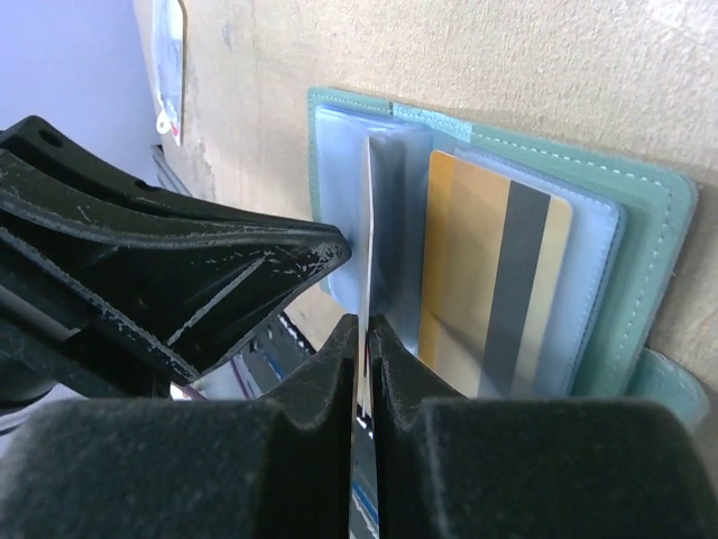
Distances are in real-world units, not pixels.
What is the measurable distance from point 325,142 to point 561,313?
0.118 m

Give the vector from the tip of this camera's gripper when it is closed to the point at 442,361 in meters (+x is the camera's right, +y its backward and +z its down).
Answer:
(0.030, -0.015, 0.016)

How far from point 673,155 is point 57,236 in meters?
0.164

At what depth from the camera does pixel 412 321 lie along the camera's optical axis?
0.570 feet

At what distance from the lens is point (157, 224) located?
5.81 inches

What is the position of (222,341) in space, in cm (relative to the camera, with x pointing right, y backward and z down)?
(-5.8, -17.7, 2.7)

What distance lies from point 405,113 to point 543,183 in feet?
0.211

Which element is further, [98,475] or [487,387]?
[487,387]

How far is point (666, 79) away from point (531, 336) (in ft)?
0.217

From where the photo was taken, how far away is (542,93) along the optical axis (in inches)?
4.24

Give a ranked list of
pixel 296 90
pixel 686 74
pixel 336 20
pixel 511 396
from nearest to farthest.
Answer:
pixel 686 74
pixel 511 396
pixel 336 20
pixel 296 90

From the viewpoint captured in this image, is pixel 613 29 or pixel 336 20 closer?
pixel 613 29

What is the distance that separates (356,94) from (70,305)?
12.4 cm

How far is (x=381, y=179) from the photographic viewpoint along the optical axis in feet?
0.481

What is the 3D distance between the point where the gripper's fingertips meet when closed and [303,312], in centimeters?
15.3

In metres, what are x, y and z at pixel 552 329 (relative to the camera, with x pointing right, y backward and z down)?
(0.047, -0.112, 0.014)

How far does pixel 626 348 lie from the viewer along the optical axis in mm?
105

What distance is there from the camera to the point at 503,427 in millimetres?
33

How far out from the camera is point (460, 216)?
13.3 centimetres

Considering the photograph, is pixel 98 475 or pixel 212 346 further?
pixel 212 346

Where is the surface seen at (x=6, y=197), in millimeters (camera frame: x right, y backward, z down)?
(-97, -117, -21)

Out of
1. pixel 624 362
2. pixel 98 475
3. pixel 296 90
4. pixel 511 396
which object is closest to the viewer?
pixel 98 475

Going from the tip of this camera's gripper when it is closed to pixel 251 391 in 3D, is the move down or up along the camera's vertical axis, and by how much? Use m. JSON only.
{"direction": "down", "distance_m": 0.108}

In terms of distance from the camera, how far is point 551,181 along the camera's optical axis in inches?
4.08

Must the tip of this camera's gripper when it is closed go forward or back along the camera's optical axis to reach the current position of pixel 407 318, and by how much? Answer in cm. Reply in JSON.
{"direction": "forward", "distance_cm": 2.4}

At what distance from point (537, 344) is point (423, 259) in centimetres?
5.4

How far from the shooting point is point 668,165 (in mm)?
89
